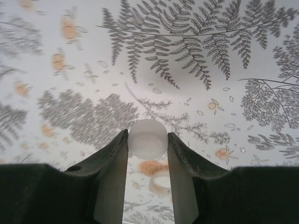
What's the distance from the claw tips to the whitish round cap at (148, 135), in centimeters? 1.2 centimeters.
